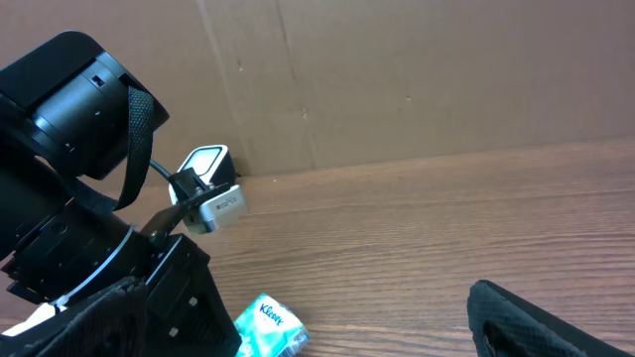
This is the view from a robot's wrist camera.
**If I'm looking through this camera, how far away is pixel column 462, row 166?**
54.4 centimetres

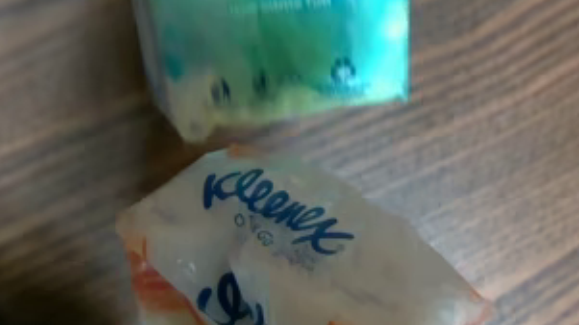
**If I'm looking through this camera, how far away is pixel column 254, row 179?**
9.0 centimetres

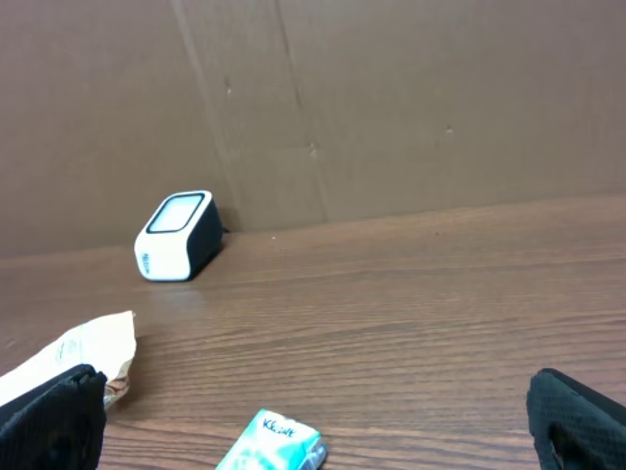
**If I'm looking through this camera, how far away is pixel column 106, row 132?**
69.8 centimetres

